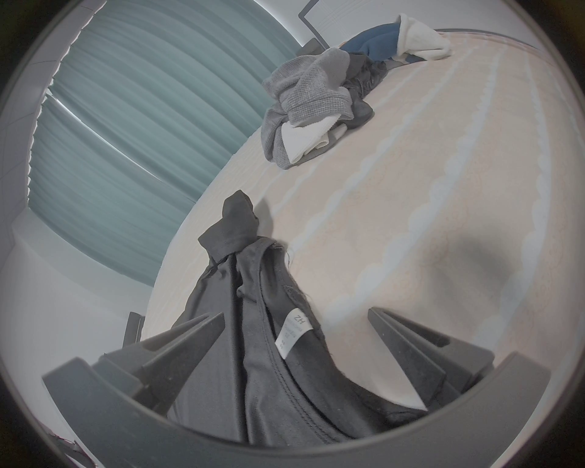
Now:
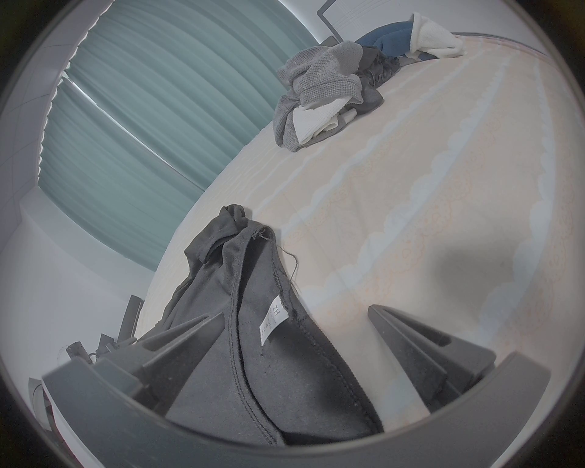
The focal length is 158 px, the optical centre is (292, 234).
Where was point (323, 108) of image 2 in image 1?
[313, 127]
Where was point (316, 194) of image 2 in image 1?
[313, 223]
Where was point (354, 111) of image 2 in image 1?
[344, 126]
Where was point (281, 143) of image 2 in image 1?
[270, 158]
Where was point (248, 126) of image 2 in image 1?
[235, 135]
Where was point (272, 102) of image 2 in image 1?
[258, 109]
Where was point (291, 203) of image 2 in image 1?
[288, 231]
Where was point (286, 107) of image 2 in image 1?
[274, 121]
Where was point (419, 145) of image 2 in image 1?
[413, 170]
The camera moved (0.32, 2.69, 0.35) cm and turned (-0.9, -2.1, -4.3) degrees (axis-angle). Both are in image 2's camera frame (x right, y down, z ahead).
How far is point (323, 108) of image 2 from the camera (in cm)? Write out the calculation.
In image 1: (313, 127)
Lens distortion: too large to triangulate
Estimated depth: about 17.4 cm
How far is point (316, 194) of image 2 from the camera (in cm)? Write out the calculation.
In image 1: (313, 223)
Lens distortion: small
Corrected for the turn = (313, 223) rotated by (0.9, 2.1, 4.3) degrees = (320, 222)
Parallax in y = 222 - 194 = 28 px
Pixels from centre = 222 - 234 = -12 px
Depth = (focal length * move down - pixels from centre * move ahead) / parallax = (158 * 2.69 - (-12) * 0.35) / 28 = (425.02 - (-4.2)) / 28 = 429.22 / 28 = 15.3 cm
